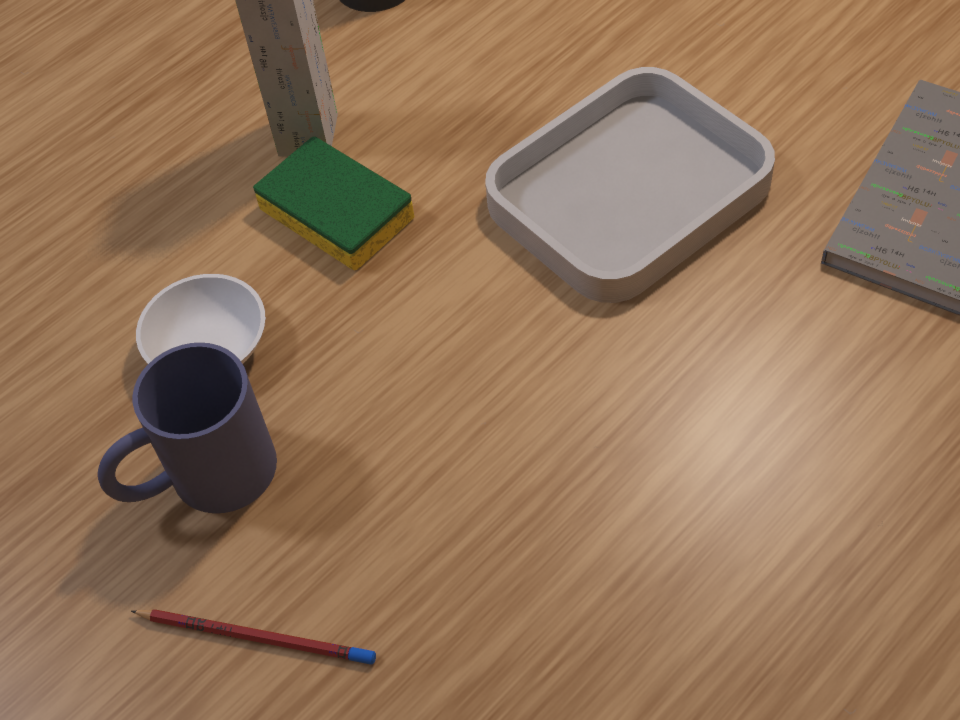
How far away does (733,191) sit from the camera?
35.55 inches

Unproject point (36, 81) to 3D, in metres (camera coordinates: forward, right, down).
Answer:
(1.053, -0.349, -0.219)

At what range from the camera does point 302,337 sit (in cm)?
89.0

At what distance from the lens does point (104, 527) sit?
81.7 cm

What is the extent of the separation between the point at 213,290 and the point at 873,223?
0.444m

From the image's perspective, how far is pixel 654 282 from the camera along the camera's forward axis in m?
0.895

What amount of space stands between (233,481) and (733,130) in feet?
1.407

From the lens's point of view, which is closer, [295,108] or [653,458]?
[653,458]

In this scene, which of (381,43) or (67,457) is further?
(381,43)

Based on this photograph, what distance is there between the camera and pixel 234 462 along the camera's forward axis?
780 millimetres

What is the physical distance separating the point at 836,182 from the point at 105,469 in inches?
20.80

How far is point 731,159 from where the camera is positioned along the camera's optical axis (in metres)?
0.950

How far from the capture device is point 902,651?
73.6 cm

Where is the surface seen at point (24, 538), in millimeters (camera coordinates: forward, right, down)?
(816, -278, 109)

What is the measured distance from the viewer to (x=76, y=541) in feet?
2.666

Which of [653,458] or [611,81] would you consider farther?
[611,81]

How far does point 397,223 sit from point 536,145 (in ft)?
0.377
